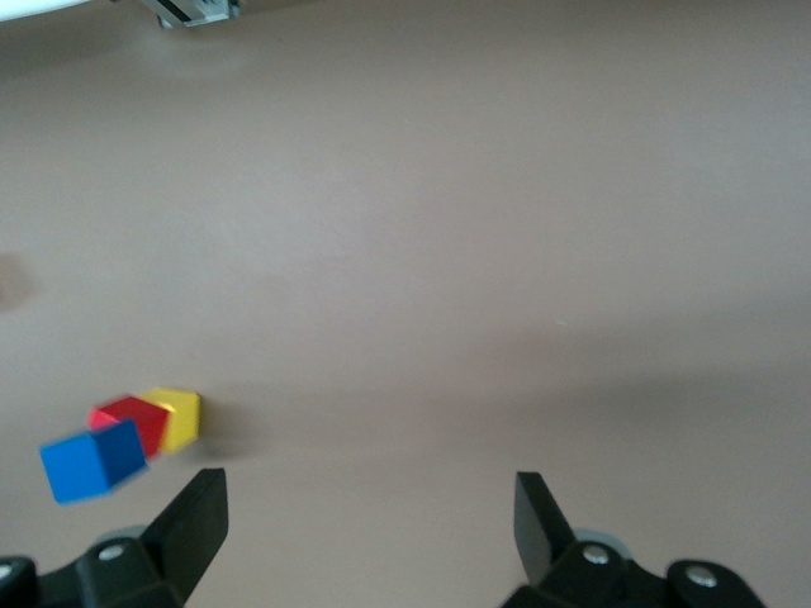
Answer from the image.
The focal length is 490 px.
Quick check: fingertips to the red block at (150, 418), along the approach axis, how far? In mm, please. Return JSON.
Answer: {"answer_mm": 294}
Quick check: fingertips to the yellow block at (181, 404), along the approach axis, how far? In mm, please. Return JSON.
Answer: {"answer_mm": 338}
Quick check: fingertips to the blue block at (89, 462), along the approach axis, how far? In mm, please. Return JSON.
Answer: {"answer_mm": 225}
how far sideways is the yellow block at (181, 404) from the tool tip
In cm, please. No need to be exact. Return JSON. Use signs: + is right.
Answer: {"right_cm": -22}
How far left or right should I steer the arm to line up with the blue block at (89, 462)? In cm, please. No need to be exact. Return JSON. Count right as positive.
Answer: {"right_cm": -25}
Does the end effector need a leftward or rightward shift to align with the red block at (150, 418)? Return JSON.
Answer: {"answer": "left"}
